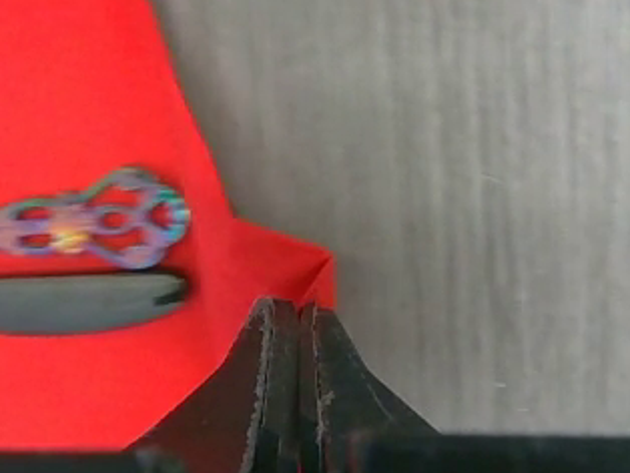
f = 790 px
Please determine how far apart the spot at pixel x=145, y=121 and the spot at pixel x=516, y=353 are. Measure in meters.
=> 0.106 meters
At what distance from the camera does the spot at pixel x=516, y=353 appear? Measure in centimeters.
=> 18.4 centimeters
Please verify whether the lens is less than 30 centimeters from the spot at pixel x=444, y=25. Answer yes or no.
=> yes
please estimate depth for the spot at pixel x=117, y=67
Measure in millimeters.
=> 193 millimeters
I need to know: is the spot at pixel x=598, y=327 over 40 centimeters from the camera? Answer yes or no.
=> no
